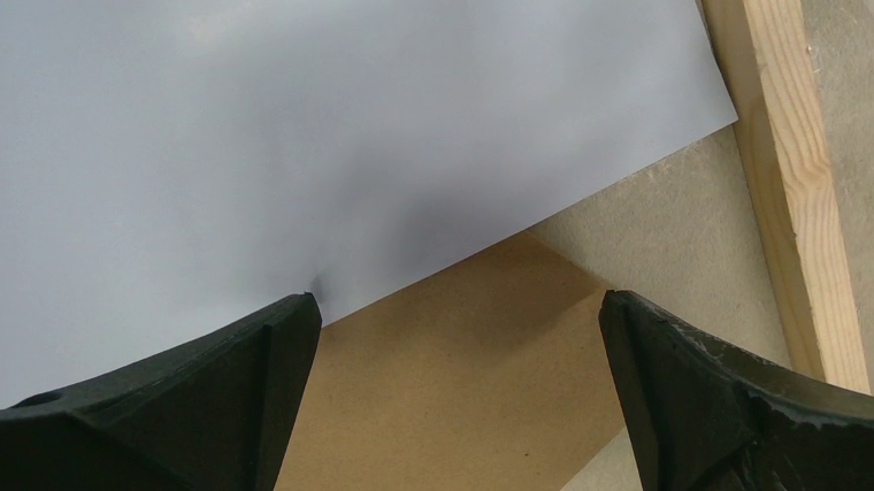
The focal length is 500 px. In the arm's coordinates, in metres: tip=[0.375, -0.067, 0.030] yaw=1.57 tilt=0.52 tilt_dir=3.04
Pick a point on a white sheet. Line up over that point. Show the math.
White sheet: pixel (299, 112)
Spot straight below the gripper: (461, 283)
Offset right in the picture ≈ -0.045 m
Offset up in the picture ≈ 0.055 m
Picture right, in the arm's axes = (cos(yaw), sin(yaw)) = (cos(1.57), sin(1.57)) = (0.001, 1.000)
Picture up, in the arm's axes = (-sin(yaw), cos(yaw)) = (-1.000, 0.001)
Move = offset right · picture right + offset up · picture up = -0.045 · (0.001, 1.000) + 0.055 · (-1.000, 0.001) = (-0.055, -0.045) m
Target = tip + move = (0.375, -0.067) + (-0.055, -0.045) = (0.320, -0.112) m
Length of the move = √((-0.055)² + (-0.045)²) = 0.071 m
Lined up to begin with (within 0.02 m)? 0.071 ≥ 0.02, so no
